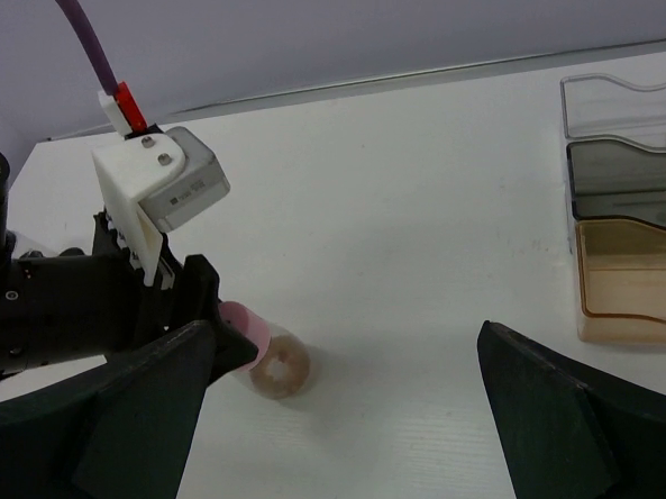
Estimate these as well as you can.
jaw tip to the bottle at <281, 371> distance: 0.254 m
